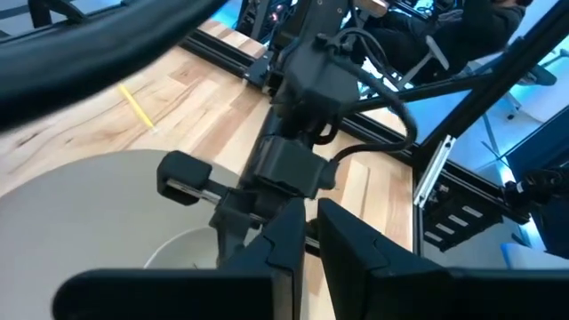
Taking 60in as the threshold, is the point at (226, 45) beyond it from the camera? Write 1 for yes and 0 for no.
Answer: 0
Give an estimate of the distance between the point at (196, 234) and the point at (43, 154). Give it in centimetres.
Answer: I'd say 24.2cm.
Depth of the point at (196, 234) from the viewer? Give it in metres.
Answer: Around 0.316m.
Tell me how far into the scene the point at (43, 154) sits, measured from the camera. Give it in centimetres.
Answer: I'd say 37.0cm.
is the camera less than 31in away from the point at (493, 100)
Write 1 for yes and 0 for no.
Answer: 1
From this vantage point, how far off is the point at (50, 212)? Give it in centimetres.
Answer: I'd say 32.8cm.
